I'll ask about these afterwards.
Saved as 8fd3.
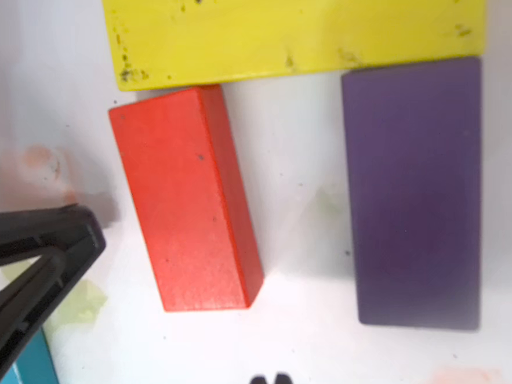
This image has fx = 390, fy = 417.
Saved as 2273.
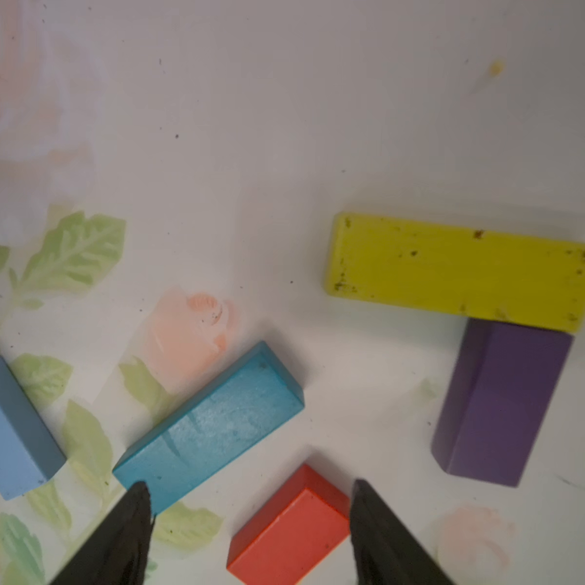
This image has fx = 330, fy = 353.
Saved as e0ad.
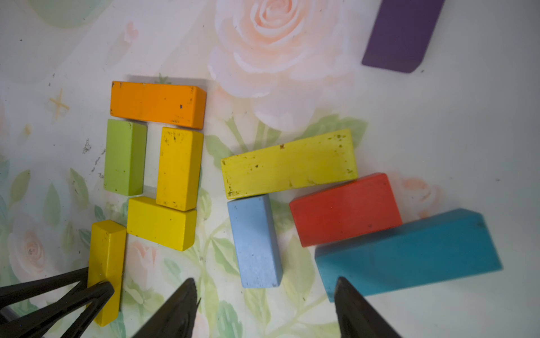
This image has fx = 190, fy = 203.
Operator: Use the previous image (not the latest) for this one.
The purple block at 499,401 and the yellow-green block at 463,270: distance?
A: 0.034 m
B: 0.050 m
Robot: B
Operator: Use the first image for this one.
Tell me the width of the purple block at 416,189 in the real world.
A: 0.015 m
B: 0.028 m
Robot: B
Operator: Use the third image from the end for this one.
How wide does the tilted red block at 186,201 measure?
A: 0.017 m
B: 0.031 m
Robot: B
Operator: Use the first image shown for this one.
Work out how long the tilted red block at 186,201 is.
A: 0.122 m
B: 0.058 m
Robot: B
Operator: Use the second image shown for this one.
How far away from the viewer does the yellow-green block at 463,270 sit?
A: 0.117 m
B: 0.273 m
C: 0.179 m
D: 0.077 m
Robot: A
